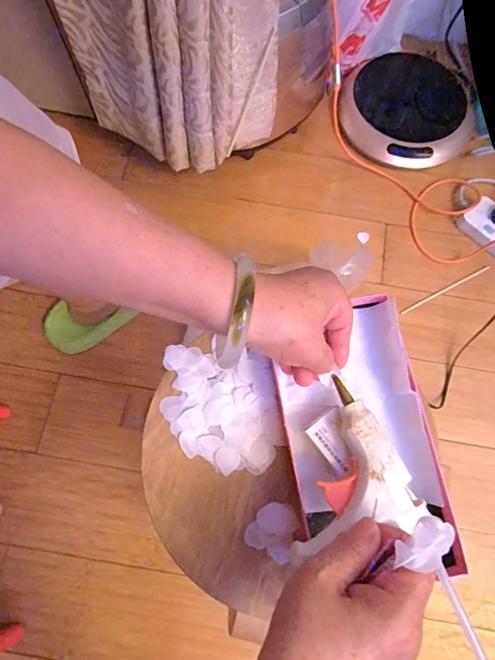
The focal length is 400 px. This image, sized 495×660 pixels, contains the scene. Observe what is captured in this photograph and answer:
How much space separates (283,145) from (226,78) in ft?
0.823

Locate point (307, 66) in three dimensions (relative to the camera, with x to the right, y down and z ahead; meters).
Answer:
(0.099, -0.435, 0.658)

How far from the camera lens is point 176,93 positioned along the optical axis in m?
0.532

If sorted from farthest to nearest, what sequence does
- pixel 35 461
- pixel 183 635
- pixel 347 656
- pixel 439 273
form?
pixel 439 273, pixel 35 461, pixel 183 635, pixel 347 656

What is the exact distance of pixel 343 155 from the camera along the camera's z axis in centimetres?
77.9

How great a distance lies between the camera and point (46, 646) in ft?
1.785

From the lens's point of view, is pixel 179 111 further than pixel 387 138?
No

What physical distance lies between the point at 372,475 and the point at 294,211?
580mm

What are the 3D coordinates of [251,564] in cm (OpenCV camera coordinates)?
(0.3, 18.7, 31.6)

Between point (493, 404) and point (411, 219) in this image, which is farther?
point (411, 219)

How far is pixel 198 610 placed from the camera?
0.561 meters

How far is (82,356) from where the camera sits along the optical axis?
2.189 feet

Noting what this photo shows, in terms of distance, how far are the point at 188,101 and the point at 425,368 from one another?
0.549m

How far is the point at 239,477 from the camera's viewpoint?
0.333 m

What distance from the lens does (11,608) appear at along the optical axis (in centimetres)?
55.6

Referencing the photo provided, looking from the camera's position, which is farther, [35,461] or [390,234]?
[390,234]

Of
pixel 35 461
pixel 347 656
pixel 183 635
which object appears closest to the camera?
pixel 347 656

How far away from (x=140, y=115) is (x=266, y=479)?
53.9cm

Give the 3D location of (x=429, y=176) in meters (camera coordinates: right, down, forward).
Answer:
(0.353, -0.299, 0.774)

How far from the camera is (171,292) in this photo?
0.237 meters

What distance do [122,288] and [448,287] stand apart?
0.648 m

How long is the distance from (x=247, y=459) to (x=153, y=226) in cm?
20.6

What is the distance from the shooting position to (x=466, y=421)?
2.147 feet
